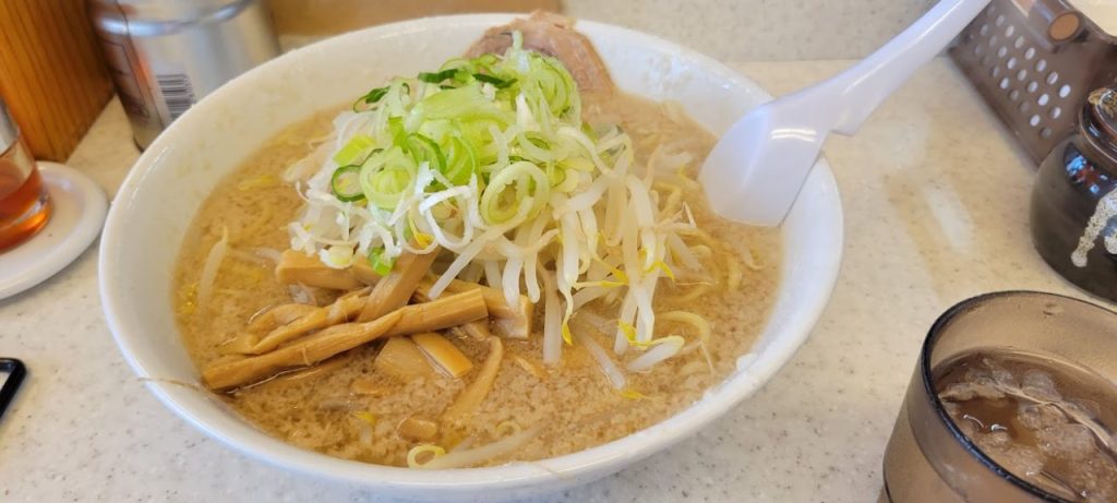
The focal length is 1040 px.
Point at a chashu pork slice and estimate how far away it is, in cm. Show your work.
Position in the image: (551, 45)
Opposite edges: (490, 28), (608, 70)
Size in pixels = √((608 - 490)² + (70 - 28)²) = 125 px
Real size ≈ 5.5 cm
Depth = focal length · real size / size in pixels = 1040 · 5.5 / 125 = 45.8 cm
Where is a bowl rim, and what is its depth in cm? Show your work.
Position in the image: (506, 471)
Opposite edges: (104, 310), (813, 326)
Size in pixels = √((813 - 104)² + (326 - 310)²) = 709 px
Real size ≈ 19.3 cm
Depth = focal length · real size / size in pixels = 1040 · 19.3 / 709 = 28.3 cm
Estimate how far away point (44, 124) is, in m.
0.47
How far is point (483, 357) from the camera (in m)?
0.34
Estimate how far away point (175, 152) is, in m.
0.38
